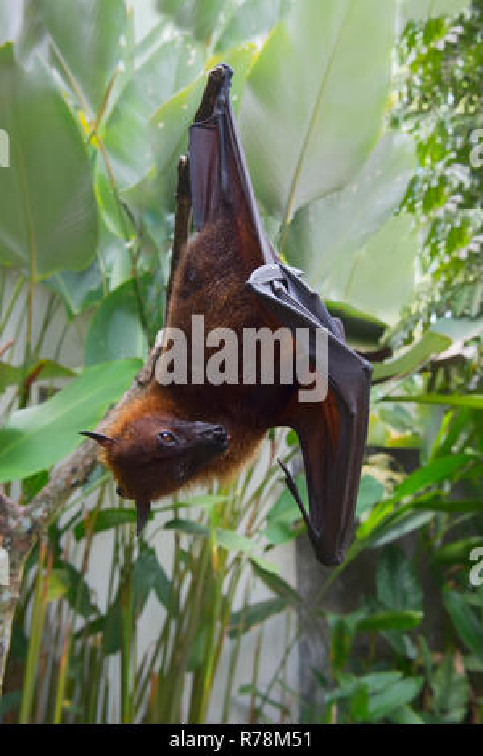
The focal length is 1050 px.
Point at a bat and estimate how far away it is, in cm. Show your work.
Location: (242, 306)
Edge pixels: (213, 69), (324, 562)
Apparent span = sqrt((324 - 213)^2 + (562 - 69)^2) = 505 px
Real span ≈ 37.0 cm
Depth = focal length * real span / apparent span = 1050 * 37.0 / 505 = 76.9 cm
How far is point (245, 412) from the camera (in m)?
0.743
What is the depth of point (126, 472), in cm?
73.8
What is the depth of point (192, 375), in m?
0.738
